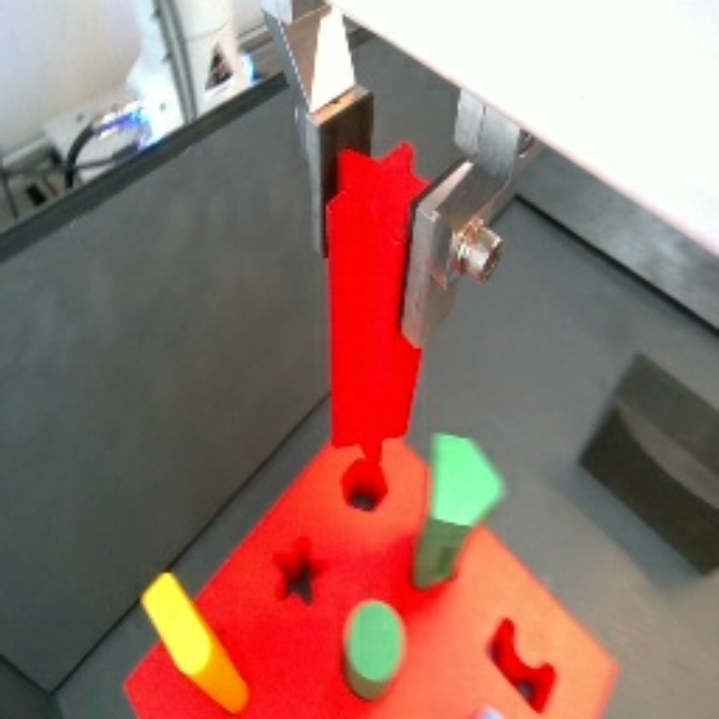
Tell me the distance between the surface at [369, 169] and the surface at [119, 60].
Approx. 86.9 cm

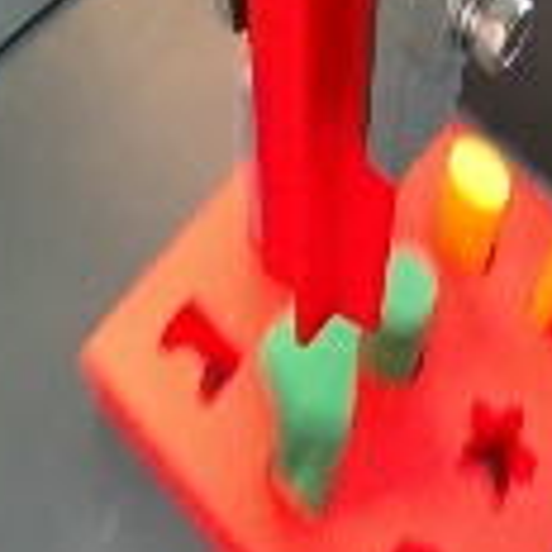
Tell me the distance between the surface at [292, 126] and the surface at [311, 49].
Approx. 1.7 cm

